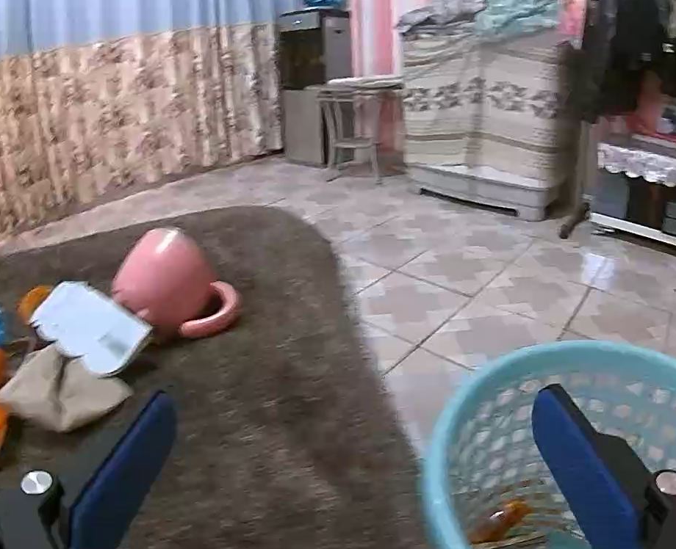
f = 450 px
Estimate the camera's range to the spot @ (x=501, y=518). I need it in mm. 354
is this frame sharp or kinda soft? It's kinda soft, with fine detail smeared across much of the frame.
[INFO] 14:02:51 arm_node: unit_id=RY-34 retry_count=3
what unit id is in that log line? The unit id is RY-34.
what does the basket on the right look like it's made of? It looks like molded plastic with a lattice of holes.
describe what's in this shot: A gripper view of a room with a pink mug-like item and some small objects on a dark brown rug, a light blue basket on the right, a tiled floor, and curtains and furniture at the back.
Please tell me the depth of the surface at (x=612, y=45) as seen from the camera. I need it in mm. 1268
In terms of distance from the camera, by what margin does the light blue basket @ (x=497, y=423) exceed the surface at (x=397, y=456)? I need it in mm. 67
